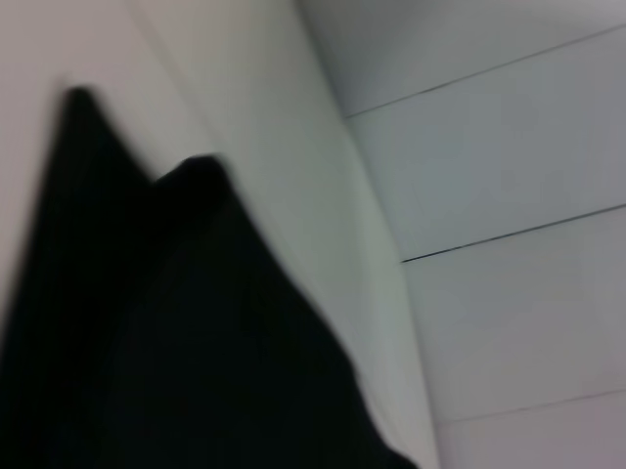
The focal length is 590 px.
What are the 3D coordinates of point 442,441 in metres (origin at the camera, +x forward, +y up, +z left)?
(1.051, -0.356, -0.238)

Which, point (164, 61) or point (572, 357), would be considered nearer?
point (164, 61)

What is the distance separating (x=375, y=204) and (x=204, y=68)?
766 millimetres

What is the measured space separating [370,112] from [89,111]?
89.9 cm

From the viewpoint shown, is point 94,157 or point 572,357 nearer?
point 94,157

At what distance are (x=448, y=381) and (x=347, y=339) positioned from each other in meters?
0.550

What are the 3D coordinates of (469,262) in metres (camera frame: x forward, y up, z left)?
(1.249, -0.050, -0.342)

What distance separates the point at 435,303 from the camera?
122.8cm

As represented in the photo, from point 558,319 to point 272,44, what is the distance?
747 millimetres

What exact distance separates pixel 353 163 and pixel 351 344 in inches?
18.45

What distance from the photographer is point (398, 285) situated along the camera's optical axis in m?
1.147

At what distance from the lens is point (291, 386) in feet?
1.396

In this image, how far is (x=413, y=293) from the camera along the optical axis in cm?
126.2

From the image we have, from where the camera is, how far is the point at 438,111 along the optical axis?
44.00 inches

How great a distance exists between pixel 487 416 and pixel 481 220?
40.1 centimetres

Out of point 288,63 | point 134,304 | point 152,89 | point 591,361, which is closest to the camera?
point 134,304

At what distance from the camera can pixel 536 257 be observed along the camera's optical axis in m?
1.199

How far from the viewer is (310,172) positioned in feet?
2.272

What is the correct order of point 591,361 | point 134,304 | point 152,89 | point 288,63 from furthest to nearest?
point 591,361 > point 288,63 > point 152,89 > point 134,304

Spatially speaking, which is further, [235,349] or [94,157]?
[235,349]

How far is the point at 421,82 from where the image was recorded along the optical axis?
1.085 metres

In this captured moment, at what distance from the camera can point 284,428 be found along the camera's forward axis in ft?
1.278

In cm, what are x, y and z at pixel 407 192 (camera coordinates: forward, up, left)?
(122.2, 9.3, -20.7)
